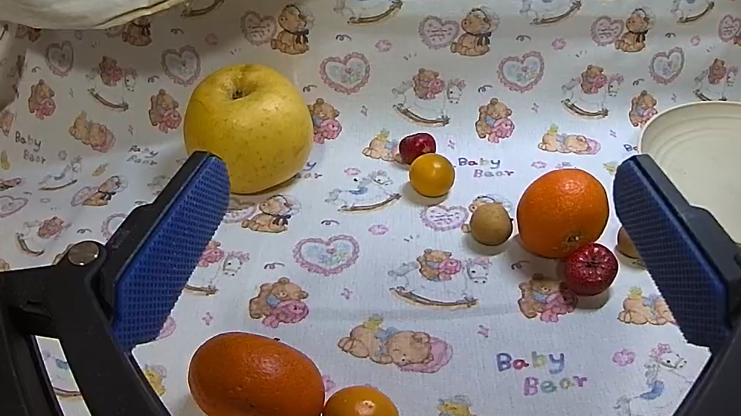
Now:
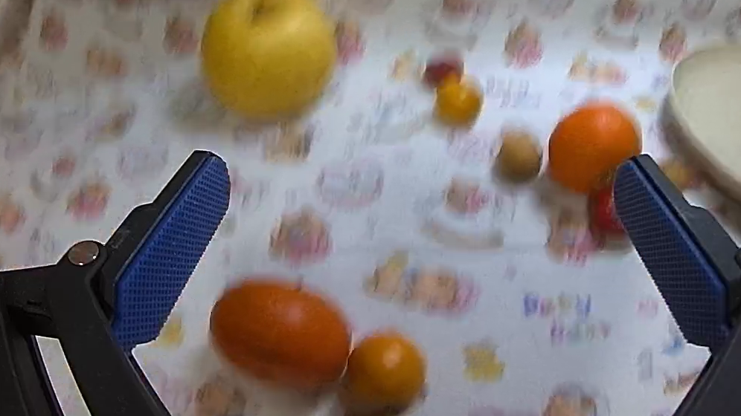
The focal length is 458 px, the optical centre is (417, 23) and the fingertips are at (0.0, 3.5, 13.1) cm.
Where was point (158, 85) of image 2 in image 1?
[142, 157]
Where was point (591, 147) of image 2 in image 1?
[560, 209]
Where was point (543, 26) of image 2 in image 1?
[513, 101]
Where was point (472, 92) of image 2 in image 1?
[444, 163]
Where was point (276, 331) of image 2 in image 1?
[252, 381]
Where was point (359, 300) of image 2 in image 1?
[334, 361]
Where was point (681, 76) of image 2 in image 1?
[650, 138]
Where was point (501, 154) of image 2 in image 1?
[473, 222]
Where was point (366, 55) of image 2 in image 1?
[341, 136]
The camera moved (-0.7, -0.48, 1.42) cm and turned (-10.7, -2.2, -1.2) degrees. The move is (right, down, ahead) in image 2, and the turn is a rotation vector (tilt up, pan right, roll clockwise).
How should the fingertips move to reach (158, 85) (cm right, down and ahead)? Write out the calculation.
Match in image 1: (142, 157)
Lens distortion: too large to triangulate
Depth ≈ 30.5 cm
Right of the camera ≈ -19.6 cm
Down from the camera ≈ 4.7 cm
Offset = (right, down, depth) - fingertips = (-19.6, 4.7, 30.5) - (0.0, 3.5, 13.1) = (-19.6, 1.2, 17.4) cm
If I closed now, would that point be between the fingertips? no
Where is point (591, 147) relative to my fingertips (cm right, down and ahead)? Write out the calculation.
Match in image 1: (560, 209)
Lens distortion: too large to triangulate
Depth ≈ 20.2 cm
Right of the camera ≈ 8.3 cm
Down from the camera ≈ 5.9 cm
Offset = (right, down, depth) - fingertips = (8.3, 5.9, 20.2) - (0.0, 3.5, 13.1) = (8.3, 2.4, 7.1) cm
If I closed now, would that point be between the fingertips? no
